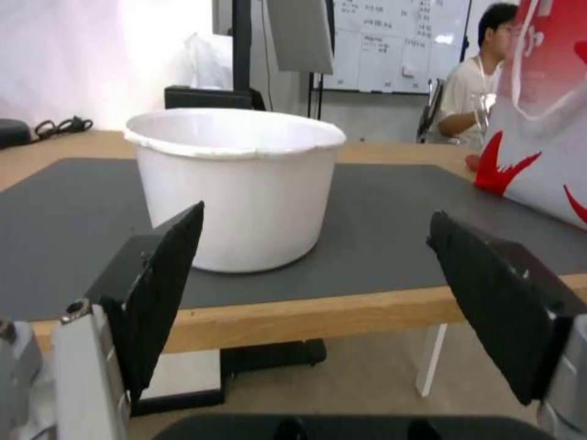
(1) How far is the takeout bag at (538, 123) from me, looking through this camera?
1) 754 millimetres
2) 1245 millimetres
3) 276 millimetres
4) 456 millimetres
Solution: 4
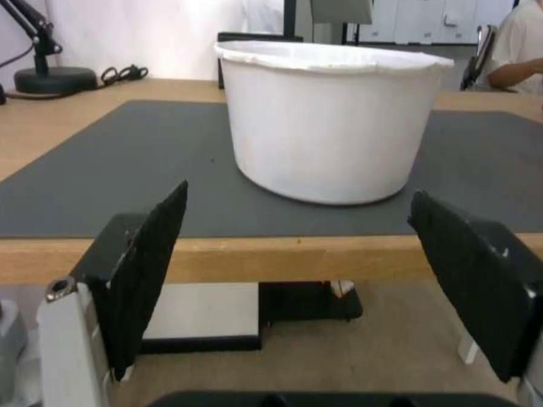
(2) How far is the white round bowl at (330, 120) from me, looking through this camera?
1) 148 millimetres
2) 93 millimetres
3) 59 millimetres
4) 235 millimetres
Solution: 4
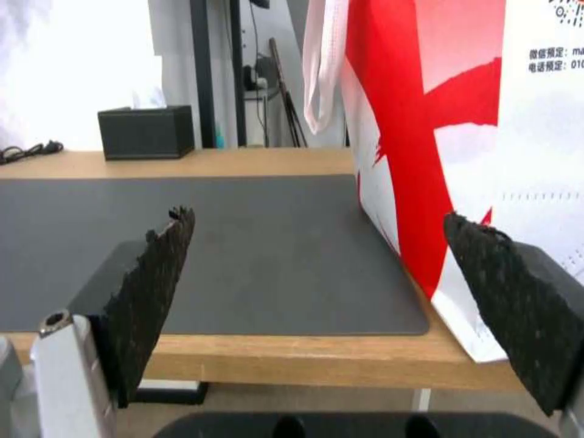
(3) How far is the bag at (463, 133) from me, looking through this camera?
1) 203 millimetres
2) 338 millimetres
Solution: 1
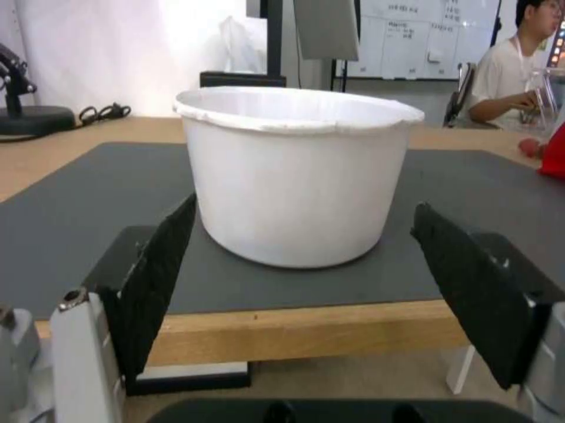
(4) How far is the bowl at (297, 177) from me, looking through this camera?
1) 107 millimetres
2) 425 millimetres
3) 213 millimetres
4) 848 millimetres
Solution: 3
